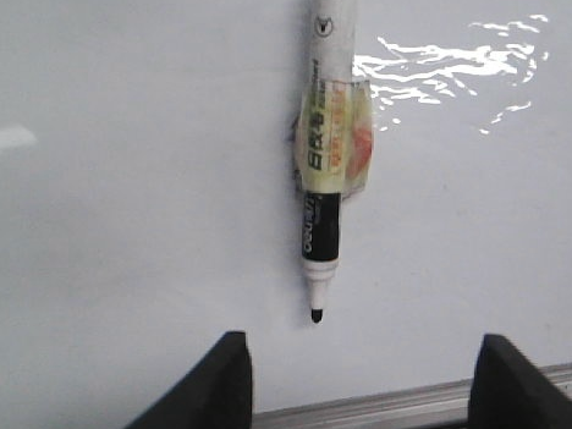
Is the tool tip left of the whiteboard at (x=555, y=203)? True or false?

True.

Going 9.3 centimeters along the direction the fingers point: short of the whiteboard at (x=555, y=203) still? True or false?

True.

